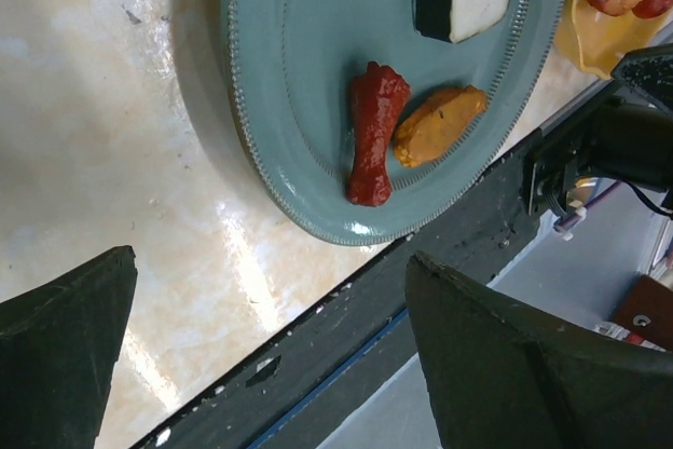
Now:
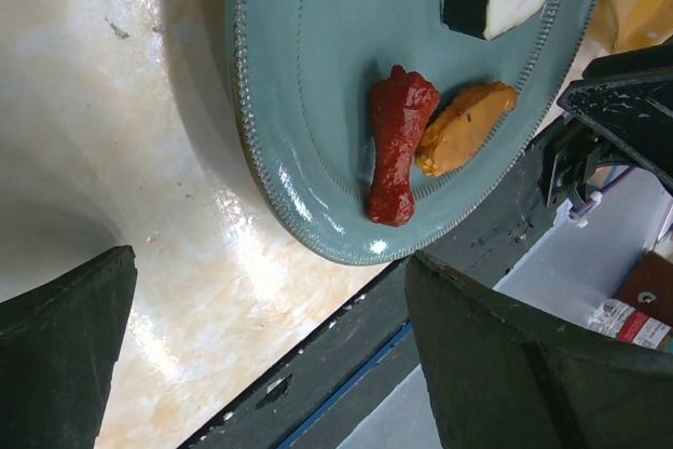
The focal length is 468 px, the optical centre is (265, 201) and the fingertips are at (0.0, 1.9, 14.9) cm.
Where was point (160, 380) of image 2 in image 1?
[157, 342]
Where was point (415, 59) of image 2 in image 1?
[392, 60]
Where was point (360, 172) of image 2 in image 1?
[342, 158]
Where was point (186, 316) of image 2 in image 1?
[182, 282]
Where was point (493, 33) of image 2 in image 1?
[458, 37]
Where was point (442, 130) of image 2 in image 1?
[416, 123]
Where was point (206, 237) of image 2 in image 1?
[202, 208]
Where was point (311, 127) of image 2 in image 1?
[296, 112]
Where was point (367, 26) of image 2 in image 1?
[346, 26]
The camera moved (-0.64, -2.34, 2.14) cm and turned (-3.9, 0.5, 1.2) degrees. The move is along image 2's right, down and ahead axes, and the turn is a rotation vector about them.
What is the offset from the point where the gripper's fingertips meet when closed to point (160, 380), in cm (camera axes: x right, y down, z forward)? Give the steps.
Same point in image 1: (157, 342)
Lens distortion: small
Without the rotation = (157, 342) rotated by (3.9, -0.5, -1.2) degrees = (157, 310)
Parallax in y = 310 - 380 = -70 px
Pixels from centre = 310 - 201 = 109 px
Depth = (focal length × move down - pixels from centre × move ahead) / parallax = (468 × (-2.34) - 109 × 2.14) / (-70) = (-1095.12 - 233.26) / (-70) = -1328.38 / (-70) = 19.0 cm
Right of the camera = (x - centre x) × depth / focal length = (160 - 265) × 19.0 / 468 = -4.3 cm
Down from the camera = (y - centre y) × depth / focal length = (380 - 201) × 19.0 / 468 = 7.3 cm
From the fingertips = (right, down, depth) - fingertips = (-4.3, 7.3, 19.0) - (0.0, 1.9, 14.9) = (-4.3, 5.4, 4.1) cm
Would the fingertips close on that exact spot? no
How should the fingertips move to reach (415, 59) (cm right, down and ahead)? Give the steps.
Same point in image 1: (392, 60)
Lens distortion: small
Without the rotation = (392, 60) rotated by (3.9, -0.5, -1.2) degrees = (387, 22)
Parallax in y = 22 - 59 = -37 px
Pixels from centre = 22 - 201 = -179 px
Depth = (focal length × move down - pixels from centre × move ahead) / parallax = (468 × (-2.34) - (-179) × 2.14) / (-37) = (-1095.12 - (-383.06)) / (-37) = -712.06 / (-37) = 19.2 cm
Right of the camera = (x - centre x) × depth / focal length = (415 - 265) × 19.2 / 468 = 6.2 cm
Down from the camera = (y - centre y) × depth / focal length = (59 - 201) × 19.2 / 468 = -5.8 cm
From the fingertips = (right, down, depth) - fingertips = (6.2, -5.8, 19.2) - (0.0, 1.9, 14.9) = (6.2, -7.7, 4.3) cm
Would the fingertips close on that exact spot? no
